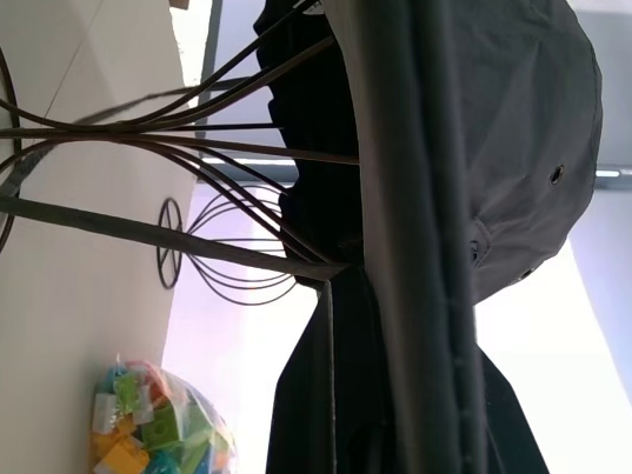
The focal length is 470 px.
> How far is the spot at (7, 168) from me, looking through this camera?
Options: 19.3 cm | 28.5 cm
28.5 cm
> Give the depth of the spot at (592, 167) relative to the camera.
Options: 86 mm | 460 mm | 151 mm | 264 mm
151 mm
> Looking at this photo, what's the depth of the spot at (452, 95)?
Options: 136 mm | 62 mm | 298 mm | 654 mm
62 mm
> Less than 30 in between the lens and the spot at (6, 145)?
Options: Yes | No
Yes
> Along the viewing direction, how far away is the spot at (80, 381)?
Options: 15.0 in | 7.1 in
15.0 in
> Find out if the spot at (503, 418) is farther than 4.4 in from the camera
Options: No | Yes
No
